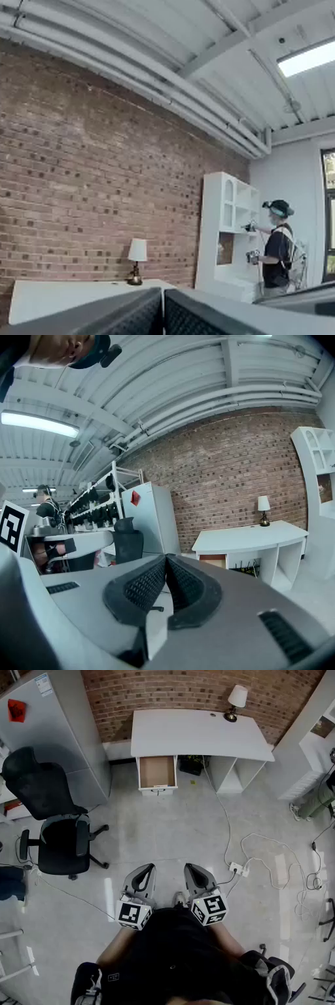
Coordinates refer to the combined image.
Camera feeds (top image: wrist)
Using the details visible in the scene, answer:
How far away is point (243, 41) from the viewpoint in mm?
1400

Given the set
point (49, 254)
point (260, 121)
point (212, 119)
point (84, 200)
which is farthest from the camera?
point (260, 121)

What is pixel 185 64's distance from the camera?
75.27 inches

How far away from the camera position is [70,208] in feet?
4.252

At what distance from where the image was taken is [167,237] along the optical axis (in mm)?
1822

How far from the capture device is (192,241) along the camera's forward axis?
204.0 centimetres

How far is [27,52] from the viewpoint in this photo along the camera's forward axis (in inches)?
48.97

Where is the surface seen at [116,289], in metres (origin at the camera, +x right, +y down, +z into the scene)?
(-0.368, 0.878, 1.176)

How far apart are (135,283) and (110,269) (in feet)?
0.791

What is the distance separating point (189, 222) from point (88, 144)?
4.322 ft

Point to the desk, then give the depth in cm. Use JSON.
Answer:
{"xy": [69, 301], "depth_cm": 83.7}

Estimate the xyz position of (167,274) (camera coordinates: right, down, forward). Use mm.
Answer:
(6, 1073, 1730)

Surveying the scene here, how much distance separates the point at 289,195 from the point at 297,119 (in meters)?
1.140

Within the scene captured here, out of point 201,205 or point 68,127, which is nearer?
point 68,127

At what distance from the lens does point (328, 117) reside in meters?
2.315

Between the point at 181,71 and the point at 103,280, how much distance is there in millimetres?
2090

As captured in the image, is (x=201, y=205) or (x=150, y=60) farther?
(x=201, y=205)

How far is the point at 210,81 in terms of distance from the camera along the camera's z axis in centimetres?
211.9
